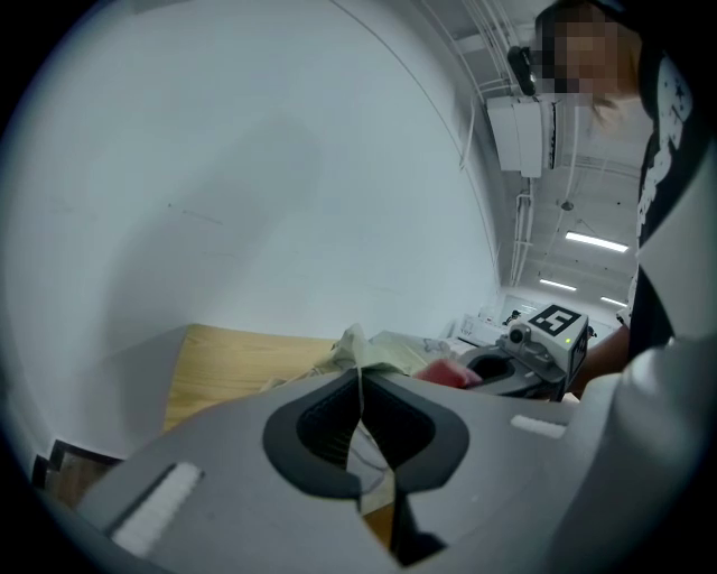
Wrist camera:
Input: Judging from the image, how far is the spot at (275, 173) from the spot at (493, 228), in inches? Leave out the unit.
Output: 109.1
Input: Tell me the distance between the camera and the spot at (275, 173). [inches] Leave out the unit.
Output: 14.3
Input: is the spot at (250, 336) more distant from the lens than the spot at (438, 170)
(Y/N)
Output: N
Input: How far from the spot at (484, 165) is the spot at (312, 168), in inches? Leave out the unit.
Output: 85.1
